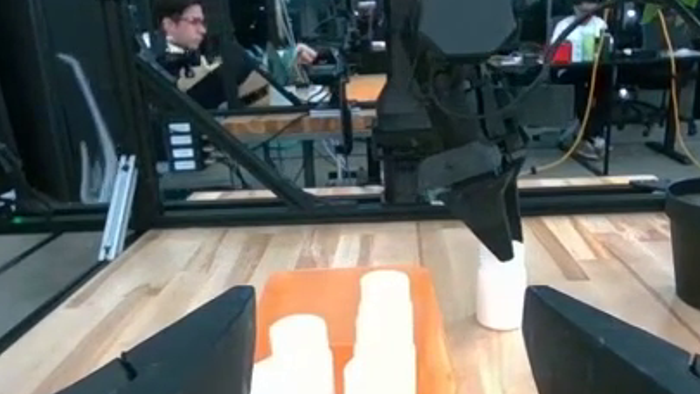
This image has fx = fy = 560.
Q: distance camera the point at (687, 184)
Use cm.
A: ~53 cm
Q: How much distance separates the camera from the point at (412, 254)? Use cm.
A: ~65 cm
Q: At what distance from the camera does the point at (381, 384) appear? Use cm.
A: ~30 cm
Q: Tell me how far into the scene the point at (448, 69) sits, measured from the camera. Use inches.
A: ~17 in
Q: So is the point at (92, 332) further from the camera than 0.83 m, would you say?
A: nope
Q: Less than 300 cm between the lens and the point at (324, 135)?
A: yep
